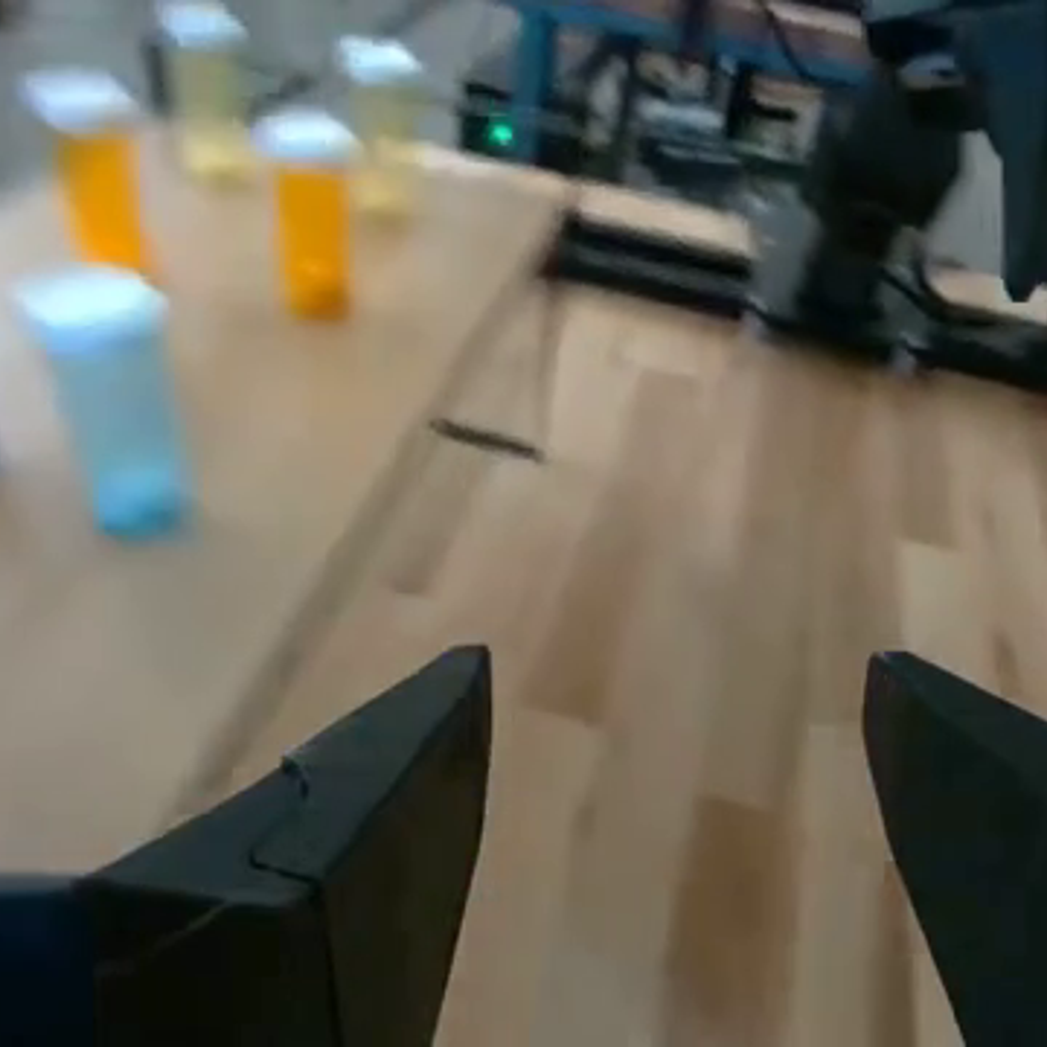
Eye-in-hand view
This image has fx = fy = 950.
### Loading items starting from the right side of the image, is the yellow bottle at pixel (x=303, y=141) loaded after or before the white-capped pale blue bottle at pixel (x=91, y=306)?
before

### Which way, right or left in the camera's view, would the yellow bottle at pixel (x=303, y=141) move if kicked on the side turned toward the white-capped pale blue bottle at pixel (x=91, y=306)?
right

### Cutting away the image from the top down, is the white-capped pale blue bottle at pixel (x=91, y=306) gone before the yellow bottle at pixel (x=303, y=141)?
no

